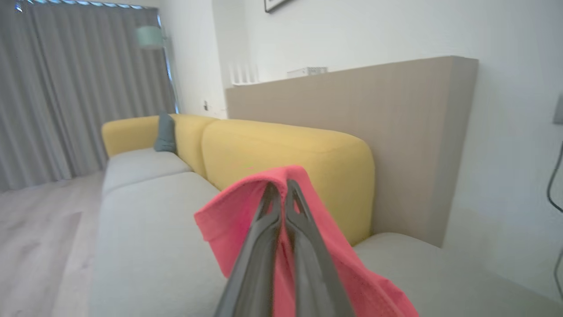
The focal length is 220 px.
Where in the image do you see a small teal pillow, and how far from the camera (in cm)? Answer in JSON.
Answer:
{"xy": [166, 132], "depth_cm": 211.5}

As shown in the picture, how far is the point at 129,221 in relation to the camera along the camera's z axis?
2.856 ft

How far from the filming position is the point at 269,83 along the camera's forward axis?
1.230m

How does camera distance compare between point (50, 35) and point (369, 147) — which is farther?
point (50, 35)

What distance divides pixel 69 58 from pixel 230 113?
8.252 ft

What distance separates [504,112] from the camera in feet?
2.123

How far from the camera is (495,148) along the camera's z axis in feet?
2.251

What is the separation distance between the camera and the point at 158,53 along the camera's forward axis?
3.071m

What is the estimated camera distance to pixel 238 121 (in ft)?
4.107

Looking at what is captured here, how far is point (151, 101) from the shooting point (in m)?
3.143

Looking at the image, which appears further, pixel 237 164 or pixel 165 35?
pixel 165 35

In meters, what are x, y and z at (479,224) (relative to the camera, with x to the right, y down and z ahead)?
(0.740, 0.212, 0.771)

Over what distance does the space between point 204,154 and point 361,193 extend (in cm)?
109.6

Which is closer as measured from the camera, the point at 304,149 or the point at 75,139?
the point at 304,149

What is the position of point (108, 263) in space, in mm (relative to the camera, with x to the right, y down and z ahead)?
(-544, 299, 654)

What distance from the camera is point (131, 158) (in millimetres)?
1939

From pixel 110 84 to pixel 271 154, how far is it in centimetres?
324.0

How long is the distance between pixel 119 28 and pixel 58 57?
0.818m
